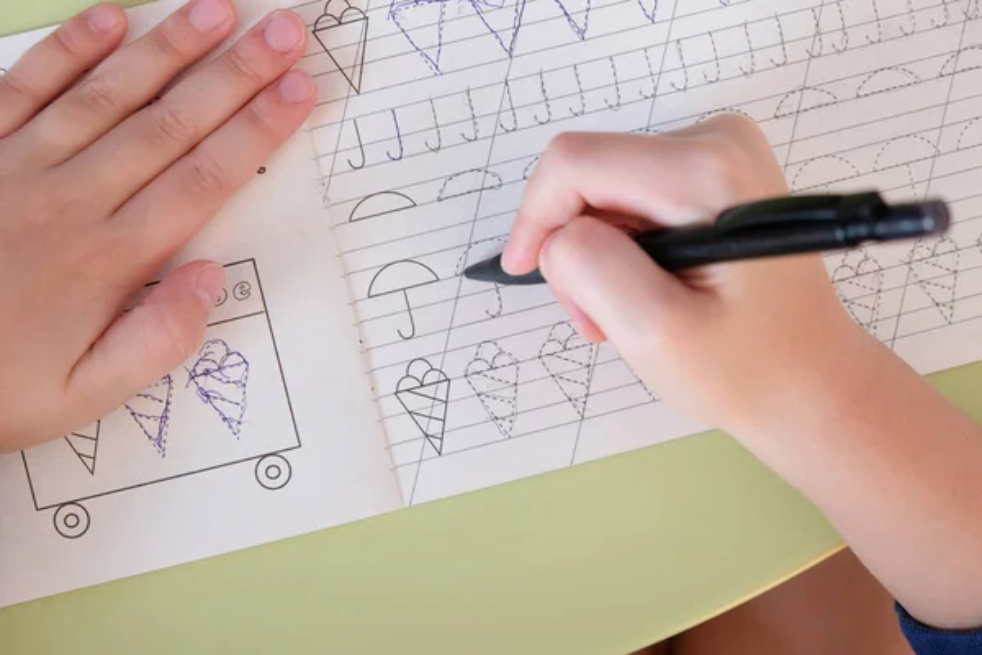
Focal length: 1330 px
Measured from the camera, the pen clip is 13.2 in away.
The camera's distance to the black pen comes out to 13.5 in.
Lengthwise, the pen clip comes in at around 1.7 in.
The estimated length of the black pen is 4.9 in.
